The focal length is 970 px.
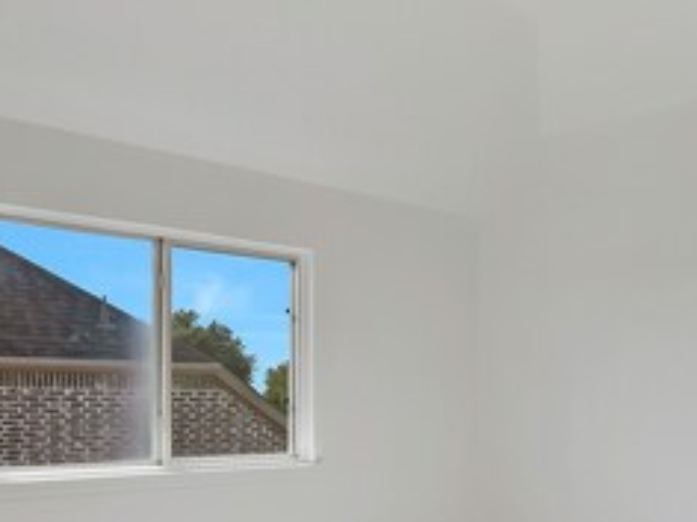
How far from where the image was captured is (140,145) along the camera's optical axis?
4.23m

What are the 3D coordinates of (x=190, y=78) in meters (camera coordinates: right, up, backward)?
(-0.57, 0.67, -3.88)

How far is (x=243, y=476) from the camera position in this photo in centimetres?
441

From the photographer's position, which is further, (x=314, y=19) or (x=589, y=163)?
(x=589, y=163)

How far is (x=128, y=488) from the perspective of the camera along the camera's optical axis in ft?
13.3

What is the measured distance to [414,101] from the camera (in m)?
4.44

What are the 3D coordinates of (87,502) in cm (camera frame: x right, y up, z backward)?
(-103, -97, -393)

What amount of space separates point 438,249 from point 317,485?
1463 millimetres

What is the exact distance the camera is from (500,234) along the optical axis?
535 centimetres

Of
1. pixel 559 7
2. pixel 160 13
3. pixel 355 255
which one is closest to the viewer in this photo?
pixel 160 13

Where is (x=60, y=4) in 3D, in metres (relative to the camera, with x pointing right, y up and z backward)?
(-0.90, 0.81, -3.41)

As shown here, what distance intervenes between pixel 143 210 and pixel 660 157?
7.67ft

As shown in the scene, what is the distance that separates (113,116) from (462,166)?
1.81 meters

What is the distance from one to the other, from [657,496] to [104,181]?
2.80m

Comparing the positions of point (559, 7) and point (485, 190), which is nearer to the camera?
point (559, 7)

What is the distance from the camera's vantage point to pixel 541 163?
5.09 metres

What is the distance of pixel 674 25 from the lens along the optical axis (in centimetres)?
402

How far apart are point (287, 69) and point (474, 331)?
2.05m

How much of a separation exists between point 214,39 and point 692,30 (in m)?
1.91

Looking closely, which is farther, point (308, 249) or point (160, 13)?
point (308, 249)

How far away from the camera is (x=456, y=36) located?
423 cm

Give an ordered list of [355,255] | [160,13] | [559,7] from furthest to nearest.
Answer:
[355,255], [559,7], [160,13]

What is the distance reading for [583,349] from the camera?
4.80 metres
